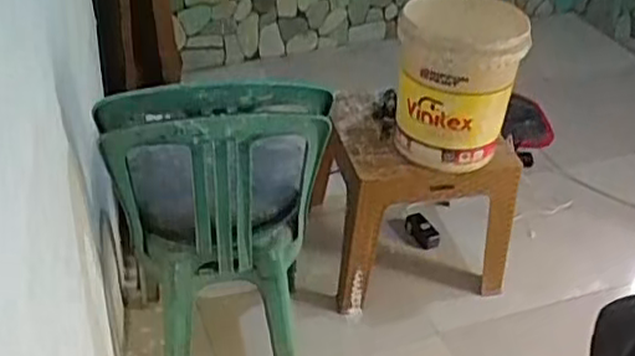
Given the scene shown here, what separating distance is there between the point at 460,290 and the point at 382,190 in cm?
54.5

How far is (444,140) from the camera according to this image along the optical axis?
1.79 m

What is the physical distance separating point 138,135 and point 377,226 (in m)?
0.80

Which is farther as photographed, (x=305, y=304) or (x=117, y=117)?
(x=305, y=304)

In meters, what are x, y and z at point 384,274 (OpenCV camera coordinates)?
(0.195, 0.282, 2.077)

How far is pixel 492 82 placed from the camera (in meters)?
1.69

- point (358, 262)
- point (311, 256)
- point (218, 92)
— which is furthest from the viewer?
point (311, 256)

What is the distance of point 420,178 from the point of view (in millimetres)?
1822

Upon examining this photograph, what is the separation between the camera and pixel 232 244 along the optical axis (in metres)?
1.51

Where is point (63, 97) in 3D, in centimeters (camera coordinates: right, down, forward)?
(-38.0, -12.1, 109.5)

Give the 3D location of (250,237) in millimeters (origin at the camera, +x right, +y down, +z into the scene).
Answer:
(-141, 126, 1517)

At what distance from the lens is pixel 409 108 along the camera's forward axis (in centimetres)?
181.8

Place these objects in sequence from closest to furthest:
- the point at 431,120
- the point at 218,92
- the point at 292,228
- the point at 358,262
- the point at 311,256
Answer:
1. the point at 218,92
2. the point at 292,228
3. the point at 431,120
4. the point at 358,262
5. the point at 311,256

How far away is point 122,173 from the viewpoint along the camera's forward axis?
52.03 inches

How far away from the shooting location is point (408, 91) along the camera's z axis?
1.84m

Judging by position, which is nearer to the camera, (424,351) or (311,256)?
(424,351)

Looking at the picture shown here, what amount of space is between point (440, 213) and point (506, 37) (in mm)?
795

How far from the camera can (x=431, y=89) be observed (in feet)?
5.75

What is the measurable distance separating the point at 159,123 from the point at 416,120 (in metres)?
0.80

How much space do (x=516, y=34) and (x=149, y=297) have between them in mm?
1197

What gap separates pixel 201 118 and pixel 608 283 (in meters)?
1.93

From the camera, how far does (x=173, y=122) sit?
1173 millimetres
